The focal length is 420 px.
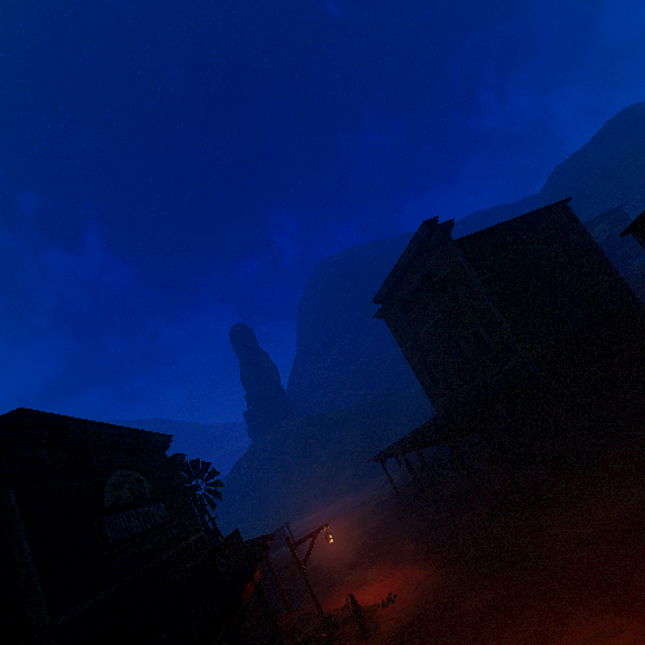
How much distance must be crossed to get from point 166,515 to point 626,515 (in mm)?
13917

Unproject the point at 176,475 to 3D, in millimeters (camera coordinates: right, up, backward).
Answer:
(-5590, -6023, -16824)

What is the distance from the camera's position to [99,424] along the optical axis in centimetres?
1172

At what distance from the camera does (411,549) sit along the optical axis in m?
18.4

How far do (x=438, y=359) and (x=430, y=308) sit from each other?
327cm

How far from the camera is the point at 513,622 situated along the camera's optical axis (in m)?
9.37

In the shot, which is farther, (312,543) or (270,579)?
(270,579)

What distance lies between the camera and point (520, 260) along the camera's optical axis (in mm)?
19577

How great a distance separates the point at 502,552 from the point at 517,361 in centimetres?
816

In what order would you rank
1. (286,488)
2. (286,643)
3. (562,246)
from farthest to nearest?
(286,488)
(562,246)
(286,643)

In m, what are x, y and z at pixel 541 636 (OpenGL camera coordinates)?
(4.62, -6.62, -8.37)

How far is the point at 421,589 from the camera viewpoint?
13808 mm

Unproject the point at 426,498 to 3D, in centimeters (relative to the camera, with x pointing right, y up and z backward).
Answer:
(594, -992, -2303)

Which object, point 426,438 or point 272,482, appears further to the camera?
point 272,482

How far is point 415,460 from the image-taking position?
4141cm

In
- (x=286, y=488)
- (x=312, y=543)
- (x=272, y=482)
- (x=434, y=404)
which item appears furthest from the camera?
(x=272, y=482)

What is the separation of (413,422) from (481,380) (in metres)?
40.7

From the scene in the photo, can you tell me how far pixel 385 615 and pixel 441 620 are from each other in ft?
9.31

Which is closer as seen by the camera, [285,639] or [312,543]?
[285,639]

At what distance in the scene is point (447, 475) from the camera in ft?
79.6

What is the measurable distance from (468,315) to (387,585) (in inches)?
482

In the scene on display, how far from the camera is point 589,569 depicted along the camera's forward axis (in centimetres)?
960

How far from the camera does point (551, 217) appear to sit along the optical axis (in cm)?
2108
